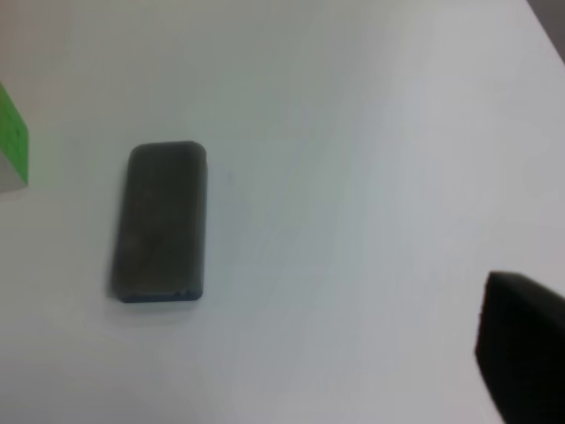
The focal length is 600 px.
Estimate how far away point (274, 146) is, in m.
0.386
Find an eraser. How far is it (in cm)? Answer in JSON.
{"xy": [160, 221], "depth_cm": 34.4}
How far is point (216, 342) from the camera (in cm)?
30.9
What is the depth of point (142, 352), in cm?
30.9
